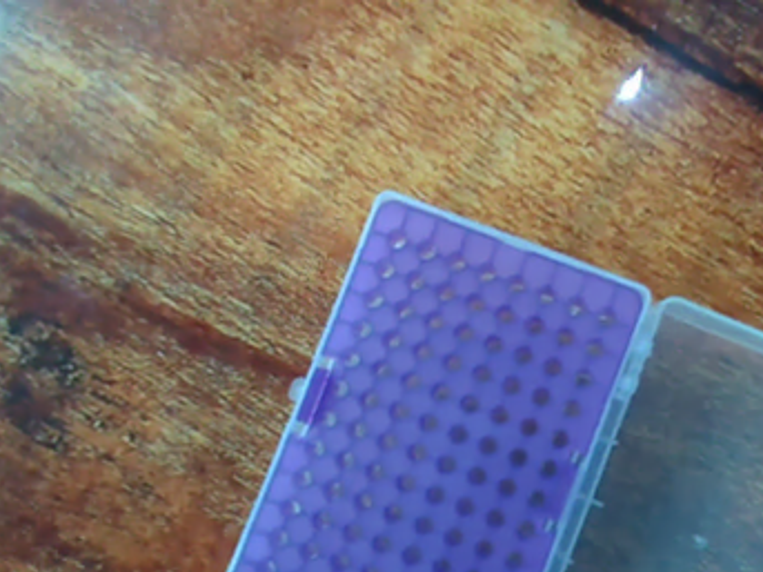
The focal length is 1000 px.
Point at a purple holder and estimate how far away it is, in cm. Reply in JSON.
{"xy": [397, 559], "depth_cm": 27.6}
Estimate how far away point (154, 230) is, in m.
0.329
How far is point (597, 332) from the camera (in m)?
0.275
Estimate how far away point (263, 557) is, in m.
0.278
